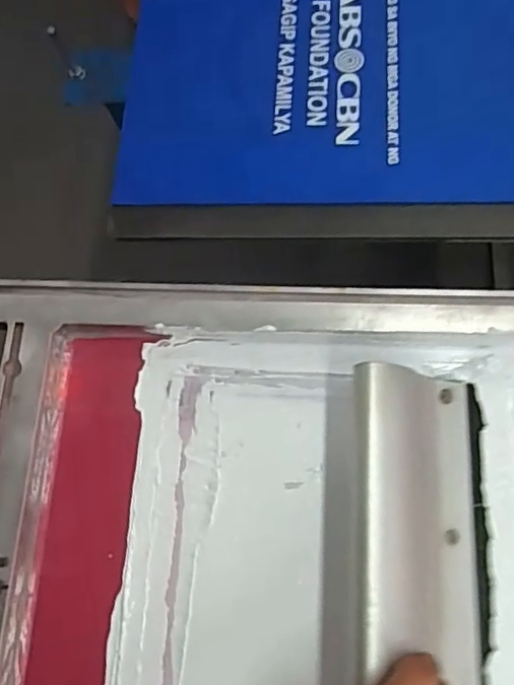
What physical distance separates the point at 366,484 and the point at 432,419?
8.3cm

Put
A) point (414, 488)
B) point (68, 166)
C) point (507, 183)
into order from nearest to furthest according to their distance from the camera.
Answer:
point (414, 488)
point (507, 183)
point (68, 166)

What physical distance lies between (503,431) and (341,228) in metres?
0.237

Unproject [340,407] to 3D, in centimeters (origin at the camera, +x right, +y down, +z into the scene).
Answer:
(7.1, 5.3, 51.3)

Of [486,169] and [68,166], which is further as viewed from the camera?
[68,166]

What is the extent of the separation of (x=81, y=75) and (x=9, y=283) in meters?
0.285

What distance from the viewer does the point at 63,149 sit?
1783 mm

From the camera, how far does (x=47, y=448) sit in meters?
0.528

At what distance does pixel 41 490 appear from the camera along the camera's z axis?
0.521 metres

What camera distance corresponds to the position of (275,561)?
0.488m

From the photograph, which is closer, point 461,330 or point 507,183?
point 461,330

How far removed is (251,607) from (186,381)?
0.186m

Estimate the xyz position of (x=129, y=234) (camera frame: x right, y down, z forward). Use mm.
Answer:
(-122, -106, 607)

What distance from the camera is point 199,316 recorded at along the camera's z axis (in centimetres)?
51.9

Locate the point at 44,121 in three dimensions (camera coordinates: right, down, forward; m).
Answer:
(-0.595, -0.627, 1.763)

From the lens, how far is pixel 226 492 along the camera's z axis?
500 millimetres

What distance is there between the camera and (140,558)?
1.619 ft

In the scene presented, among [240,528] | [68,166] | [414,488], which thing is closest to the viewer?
[414,488]

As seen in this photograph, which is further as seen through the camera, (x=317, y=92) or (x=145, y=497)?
(x=317, y=92)

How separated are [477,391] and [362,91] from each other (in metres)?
0.339

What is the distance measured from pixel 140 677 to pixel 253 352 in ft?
0.848

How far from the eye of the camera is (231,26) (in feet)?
2.181

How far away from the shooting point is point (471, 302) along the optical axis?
0.503 metres
